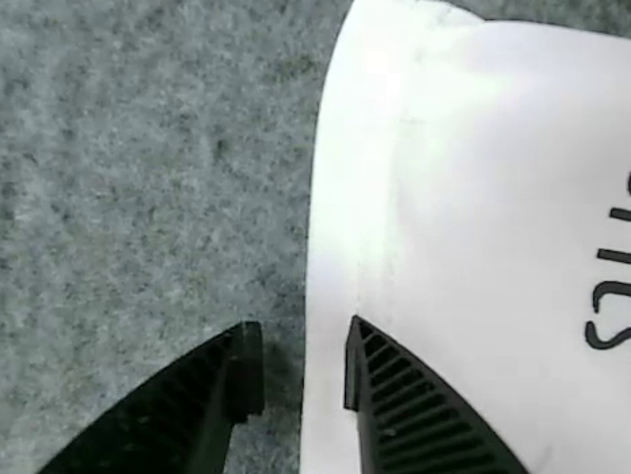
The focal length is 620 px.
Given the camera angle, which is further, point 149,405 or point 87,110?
point 87,110

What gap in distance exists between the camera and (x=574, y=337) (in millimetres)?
130

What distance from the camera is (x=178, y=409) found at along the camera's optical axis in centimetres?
9.9

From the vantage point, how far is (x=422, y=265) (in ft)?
0.42

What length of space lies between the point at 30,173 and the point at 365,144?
0.233ft

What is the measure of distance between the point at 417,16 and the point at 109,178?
72mm

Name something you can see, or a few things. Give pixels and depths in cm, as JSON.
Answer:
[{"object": "shirt", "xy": [504, 193], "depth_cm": 12.7}]

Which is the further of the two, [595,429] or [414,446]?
[595,429]

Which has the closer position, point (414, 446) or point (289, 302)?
point (414, 446)

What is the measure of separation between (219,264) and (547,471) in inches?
3.22

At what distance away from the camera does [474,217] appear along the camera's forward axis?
128mm

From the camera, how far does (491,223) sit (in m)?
0.13

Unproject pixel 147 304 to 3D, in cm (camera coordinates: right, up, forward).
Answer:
(-3.6, -1.5, 13.1)

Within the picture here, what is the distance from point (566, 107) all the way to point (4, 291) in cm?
12.2

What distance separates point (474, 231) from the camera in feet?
0.42

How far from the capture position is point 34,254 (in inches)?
5.10

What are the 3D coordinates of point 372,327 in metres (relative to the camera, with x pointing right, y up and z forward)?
(0.011, -0.018, 0.123)

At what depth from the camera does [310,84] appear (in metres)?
0.13
